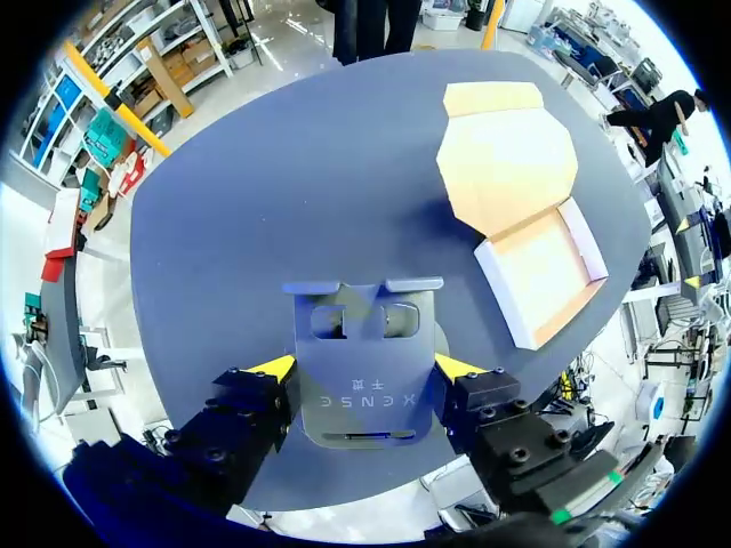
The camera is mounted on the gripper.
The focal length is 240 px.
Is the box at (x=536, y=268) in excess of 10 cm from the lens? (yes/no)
yes
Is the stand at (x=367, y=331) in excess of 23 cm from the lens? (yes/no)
no
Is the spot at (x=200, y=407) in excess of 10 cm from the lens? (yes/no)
yes
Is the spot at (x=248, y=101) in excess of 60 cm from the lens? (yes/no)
yes
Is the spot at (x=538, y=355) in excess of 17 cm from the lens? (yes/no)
yes
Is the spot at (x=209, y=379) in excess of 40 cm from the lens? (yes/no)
no
